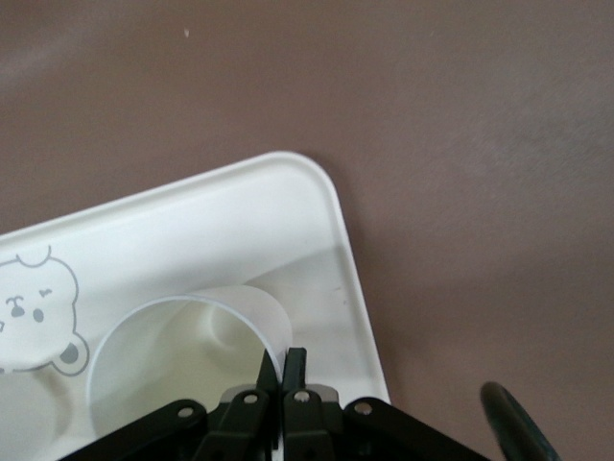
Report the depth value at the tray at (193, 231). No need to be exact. About 23 centimetres.
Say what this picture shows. A black gripper holds the rim of a white cup tipped on its side on a white tray, which rests on a brown surface.
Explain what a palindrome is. A palindrome is a word or phrase that reads the same forwards and backwards, such as "level".
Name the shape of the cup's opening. Round
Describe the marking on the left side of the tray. A grey outline of a cartoon bear
